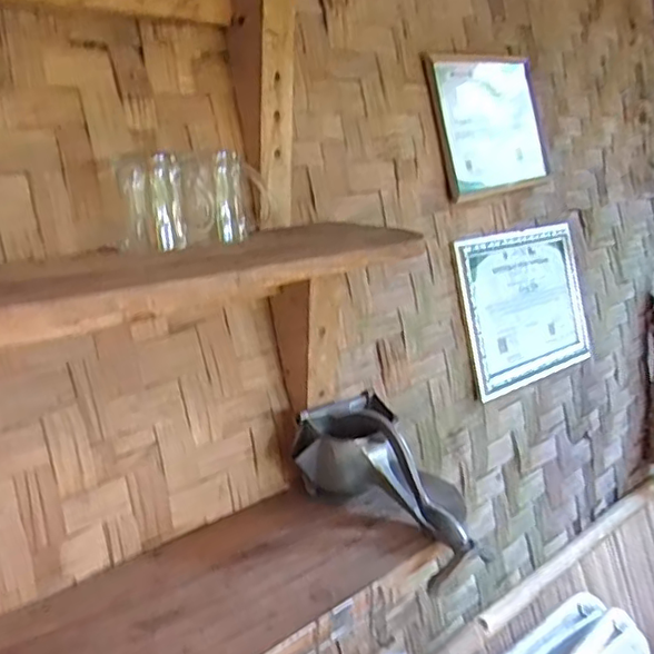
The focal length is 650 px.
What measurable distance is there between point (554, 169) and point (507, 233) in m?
0.21

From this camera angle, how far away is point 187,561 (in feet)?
2.12

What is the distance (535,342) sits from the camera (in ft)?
3.73

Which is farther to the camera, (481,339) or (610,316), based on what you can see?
(610,316)

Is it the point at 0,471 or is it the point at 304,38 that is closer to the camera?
the point at 0,471

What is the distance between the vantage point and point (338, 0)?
0.89 m

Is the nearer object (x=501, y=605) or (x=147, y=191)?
(x=147, y=191)

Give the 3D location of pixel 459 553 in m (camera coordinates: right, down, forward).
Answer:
(0.132, 0.226, 0.648)

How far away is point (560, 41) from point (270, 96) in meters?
0.81

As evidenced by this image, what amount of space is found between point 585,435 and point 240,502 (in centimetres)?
78.3

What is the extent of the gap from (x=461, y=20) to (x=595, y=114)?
0.46m

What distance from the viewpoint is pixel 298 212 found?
2.715 feet

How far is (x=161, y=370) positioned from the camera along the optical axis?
27.15 inches

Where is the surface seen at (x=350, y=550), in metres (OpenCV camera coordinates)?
(0.025, 0.230, 0.670)

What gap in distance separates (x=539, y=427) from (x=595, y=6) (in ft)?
3.07

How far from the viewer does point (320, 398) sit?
2.556 ft

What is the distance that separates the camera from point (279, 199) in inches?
30.77

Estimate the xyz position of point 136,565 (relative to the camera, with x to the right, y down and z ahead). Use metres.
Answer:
(-0.189, 0.236, 0.644)

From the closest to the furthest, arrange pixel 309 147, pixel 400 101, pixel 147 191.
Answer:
1. pixel 147 191
2. pixel 309 147
3. pixel 400 101

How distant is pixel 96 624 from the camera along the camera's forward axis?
1.858 feet

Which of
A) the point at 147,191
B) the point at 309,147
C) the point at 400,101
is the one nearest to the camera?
the point at 147,191

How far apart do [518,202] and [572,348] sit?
0.962 ft

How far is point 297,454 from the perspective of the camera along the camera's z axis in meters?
0.74
